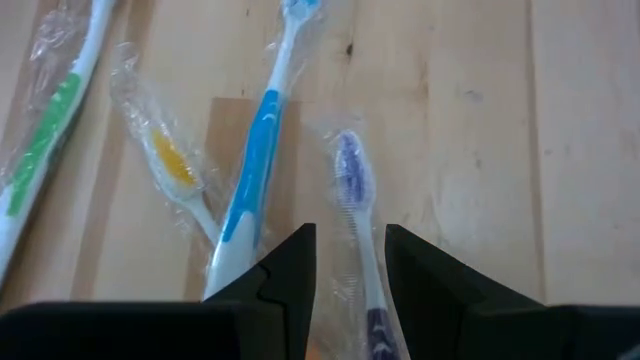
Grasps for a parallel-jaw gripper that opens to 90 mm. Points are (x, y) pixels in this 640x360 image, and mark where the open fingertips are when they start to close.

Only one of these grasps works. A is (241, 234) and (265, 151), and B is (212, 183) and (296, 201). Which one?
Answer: B

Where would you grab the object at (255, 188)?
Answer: [[180, 177], [329, 204]]

